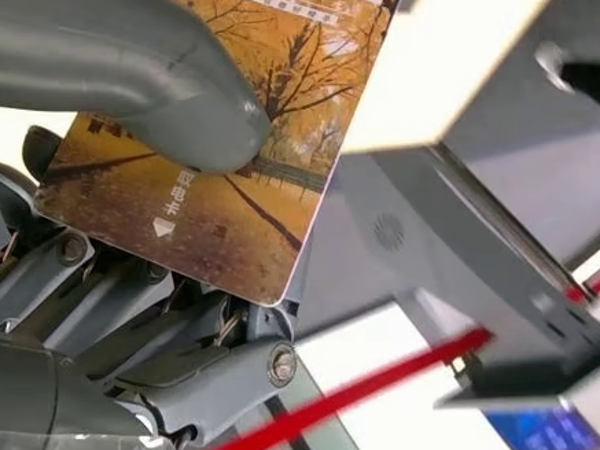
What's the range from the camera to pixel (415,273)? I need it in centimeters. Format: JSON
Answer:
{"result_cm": 151.6}
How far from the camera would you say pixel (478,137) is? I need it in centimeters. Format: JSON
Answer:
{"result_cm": 281.6}
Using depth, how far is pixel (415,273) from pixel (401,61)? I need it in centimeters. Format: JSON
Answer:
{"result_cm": 108.2}
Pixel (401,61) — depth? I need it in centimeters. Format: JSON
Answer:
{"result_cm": 48.3}
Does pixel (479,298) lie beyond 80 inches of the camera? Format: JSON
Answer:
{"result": false}
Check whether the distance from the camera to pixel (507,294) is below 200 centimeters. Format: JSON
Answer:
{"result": true}
